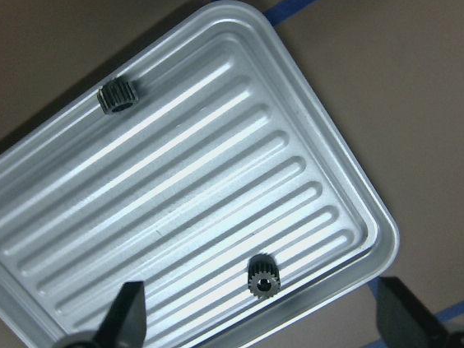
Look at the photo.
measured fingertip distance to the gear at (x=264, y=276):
9 cm
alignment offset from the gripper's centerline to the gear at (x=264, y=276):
right by 1 cm / down by 3 cm
